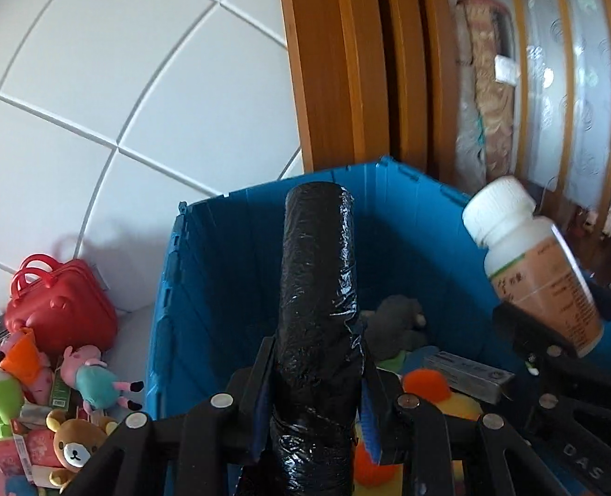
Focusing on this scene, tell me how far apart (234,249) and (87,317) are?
0.383 meters

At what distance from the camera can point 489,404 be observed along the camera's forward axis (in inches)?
10.34

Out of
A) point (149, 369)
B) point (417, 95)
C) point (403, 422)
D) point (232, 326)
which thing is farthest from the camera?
point (417, 95)

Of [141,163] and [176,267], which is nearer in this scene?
[176,267]

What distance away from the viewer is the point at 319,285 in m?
0.102

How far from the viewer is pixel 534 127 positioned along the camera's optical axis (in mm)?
799

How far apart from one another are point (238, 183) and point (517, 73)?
3.362 ft

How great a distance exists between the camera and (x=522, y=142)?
84.4cm

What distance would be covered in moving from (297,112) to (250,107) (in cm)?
11.1

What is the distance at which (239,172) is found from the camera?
2.210ft

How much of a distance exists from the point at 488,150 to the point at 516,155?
9.33 inches

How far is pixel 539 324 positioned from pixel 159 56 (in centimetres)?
72.5

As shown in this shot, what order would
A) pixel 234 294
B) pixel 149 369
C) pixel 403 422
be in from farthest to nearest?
pixel 234 294
pixel 149 369
pixel 403 422

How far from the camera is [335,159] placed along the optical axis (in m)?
0.658

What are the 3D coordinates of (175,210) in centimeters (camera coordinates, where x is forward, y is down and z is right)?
(63.8, -9.5, -31.1)

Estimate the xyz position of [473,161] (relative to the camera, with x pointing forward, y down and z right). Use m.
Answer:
(0.772, -0.285, 0.528)

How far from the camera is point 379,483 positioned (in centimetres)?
16.4

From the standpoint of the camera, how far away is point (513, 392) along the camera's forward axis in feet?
0.854

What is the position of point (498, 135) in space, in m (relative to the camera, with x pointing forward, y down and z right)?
(0.761, -0.401, 0.647)

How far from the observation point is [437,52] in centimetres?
58.4

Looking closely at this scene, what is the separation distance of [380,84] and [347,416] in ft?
2.190

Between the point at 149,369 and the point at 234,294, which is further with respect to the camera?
the point at 234,294

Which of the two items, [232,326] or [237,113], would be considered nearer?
[232,326]
